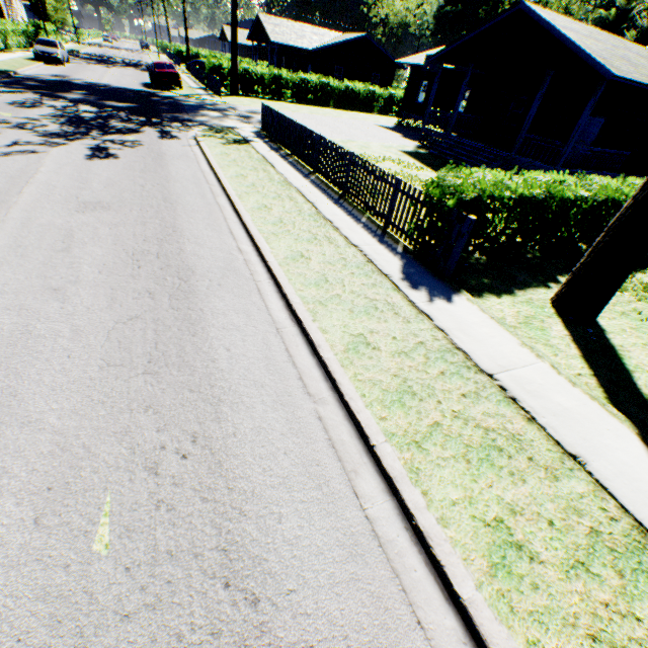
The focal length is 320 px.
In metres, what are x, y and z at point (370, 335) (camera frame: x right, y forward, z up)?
(0.68, 4.79, -0.17)

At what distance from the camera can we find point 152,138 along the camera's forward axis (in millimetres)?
12625

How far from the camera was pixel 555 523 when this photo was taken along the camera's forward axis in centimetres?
300

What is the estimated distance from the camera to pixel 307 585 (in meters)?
2.47

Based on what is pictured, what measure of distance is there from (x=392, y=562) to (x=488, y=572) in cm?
77

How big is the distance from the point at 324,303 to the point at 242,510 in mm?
3231

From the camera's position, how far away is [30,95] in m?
15.6

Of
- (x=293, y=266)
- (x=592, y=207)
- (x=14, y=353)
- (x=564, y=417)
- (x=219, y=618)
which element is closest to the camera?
(x=219, y=618)

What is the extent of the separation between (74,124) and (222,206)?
949 cm

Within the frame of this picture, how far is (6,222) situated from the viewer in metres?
5.99

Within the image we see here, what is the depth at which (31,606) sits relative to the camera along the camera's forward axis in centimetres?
216

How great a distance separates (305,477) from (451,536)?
4.47ft

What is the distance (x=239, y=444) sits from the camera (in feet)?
10.7

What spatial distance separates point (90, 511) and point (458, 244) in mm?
6699

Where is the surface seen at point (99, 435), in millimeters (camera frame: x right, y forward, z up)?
(-2164, 3127, -1080)

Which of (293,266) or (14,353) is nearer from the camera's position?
(14,353)

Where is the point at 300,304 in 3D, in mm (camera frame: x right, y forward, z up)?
(-379, 5156, 314)

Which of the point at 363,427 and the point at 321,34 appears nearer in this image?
the point at 363,427

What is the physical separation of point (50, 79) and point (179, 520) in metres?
29.7

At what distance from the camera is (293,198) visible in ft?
29.9

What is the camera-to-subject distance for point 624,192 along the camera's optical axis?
29.0ft

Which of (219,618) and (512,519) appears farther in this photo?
(512,519)

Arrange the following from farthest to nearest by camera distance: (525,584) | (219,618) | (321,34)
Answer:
(321,34) > (525,584) > (219,618)
